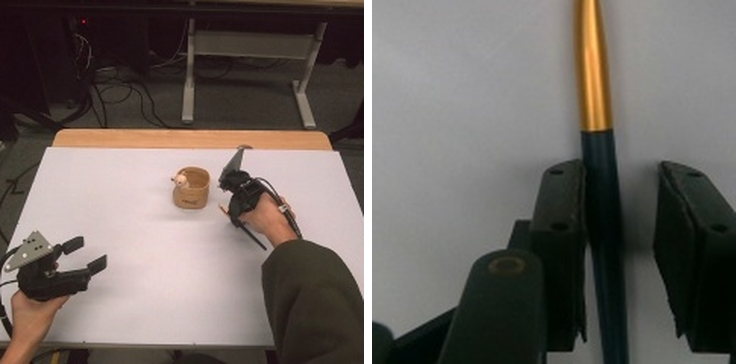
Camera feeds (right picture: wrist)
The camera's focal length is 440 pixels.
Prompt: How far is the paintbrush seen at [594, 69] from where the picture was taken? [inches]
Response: about 3.8in

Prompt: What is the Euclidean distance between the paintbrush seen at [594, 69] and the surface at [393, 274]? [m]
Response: about 0.073m

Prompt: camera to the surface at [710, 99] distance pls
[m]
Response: about 0.099m

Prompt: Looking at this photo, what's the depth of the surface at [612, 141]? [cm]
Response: about 10.0cm

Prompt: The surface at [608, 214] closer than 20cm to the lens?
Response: yep

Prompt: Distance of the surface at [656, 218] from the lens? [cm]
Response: about 9.2cm

